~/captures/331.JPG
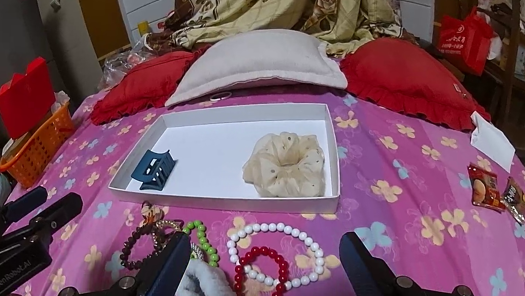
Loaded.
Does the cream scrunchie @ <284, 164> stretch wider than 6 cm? yes
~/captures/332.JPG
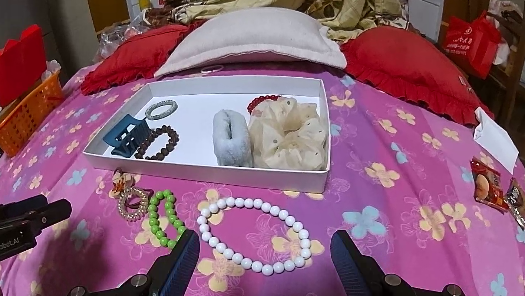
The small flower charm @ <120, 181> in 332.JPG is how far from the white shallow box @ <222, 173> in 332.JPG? Looks like 13.7 cm.
